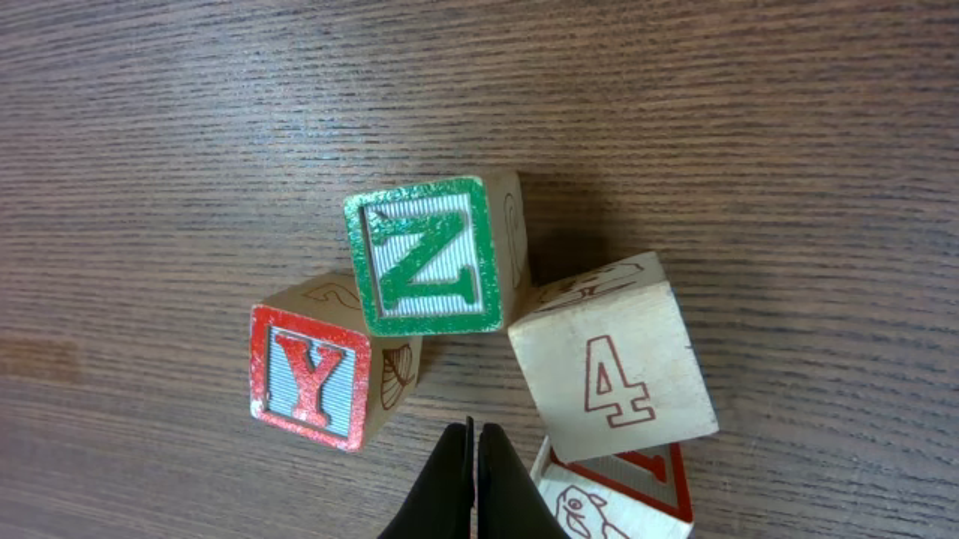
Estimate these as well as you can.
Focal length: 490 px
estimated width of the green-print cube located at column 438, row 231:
36 mm
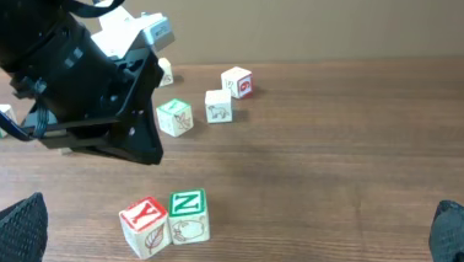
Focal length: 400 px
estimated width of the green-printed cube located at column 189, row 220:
30 mm
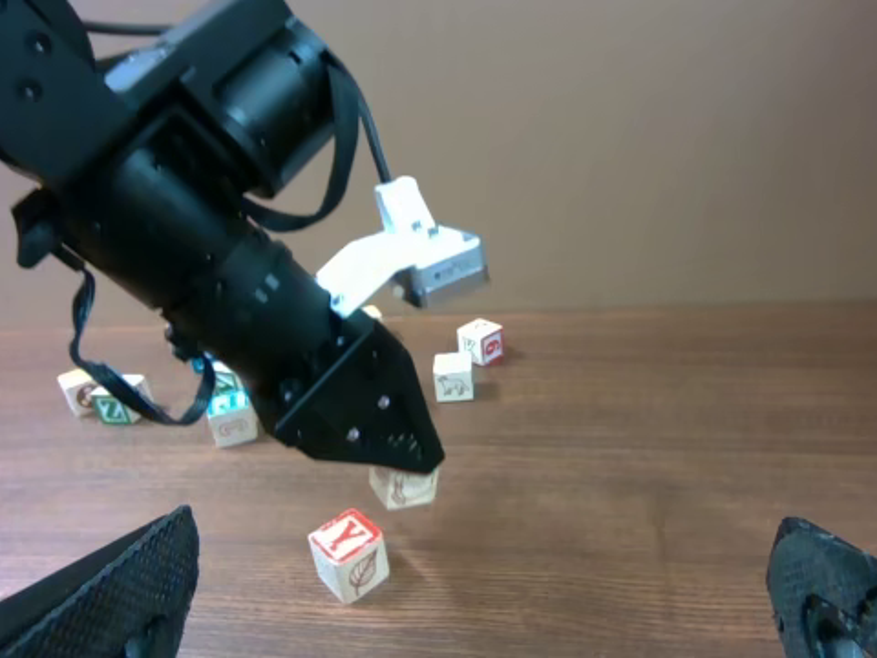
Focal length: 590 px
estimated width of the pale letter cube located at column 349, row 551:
38 mm
